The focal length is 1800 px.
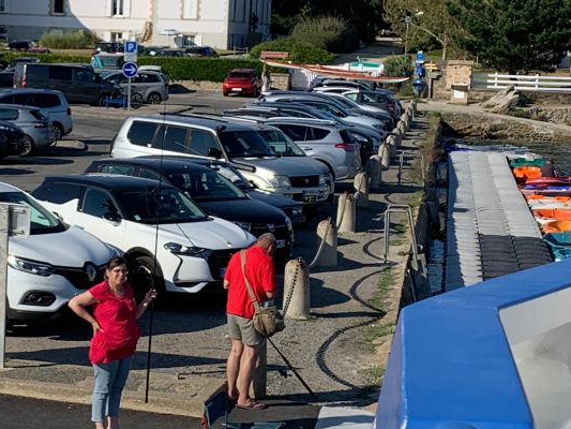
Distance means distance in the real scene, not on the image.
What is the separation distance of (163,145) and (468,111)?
1658 inches

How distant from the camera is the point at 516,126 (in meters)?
67.2

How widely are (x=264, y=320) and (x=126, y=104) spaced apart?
148ft

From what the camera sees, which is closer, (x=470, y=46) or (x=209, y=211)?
(x=209, y=211)

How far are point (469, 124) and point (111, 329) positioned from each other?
182 ft

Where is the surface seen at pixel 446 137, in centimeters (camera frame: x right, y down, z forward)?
(557, -267, 6350)

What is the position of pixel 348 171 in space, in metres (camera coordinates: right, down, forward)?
(1.17, -0.81, 33.72)

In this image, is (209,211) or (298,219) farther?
(298,219)

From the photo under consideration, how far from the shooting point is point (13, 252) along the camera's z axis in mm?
16015

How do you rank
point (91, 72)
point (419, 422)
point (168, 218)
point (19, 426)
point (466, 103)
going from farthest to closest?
point (466, 103) → point (91, 72) → point (168, 218) → point (19, 426) → point (419, 422)

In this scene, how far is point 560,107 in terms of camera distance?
72429mm

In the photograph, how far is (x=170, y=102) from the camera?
6508 centimetres

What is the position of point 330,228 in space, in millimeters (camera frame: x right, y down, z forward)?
(524, 171, 21326)

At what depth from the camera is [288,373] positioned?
47.7 ft

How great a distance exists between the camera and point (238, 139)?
29115mm

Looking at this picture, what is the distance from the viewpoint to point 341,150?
33.9 meters

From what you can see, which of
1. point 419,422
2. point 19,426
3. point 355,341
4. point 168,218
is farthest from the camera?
point 168,218

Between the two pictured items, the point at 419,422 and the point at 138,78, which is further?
the point at 138,78

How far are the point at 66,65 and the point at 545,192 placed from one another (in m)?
24.5

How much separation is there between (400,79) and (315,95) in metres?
31.7

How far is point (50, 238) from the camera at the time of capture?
1664cm

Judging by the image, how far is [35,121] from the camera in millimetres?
37149

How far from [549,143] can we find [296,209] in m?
41.6
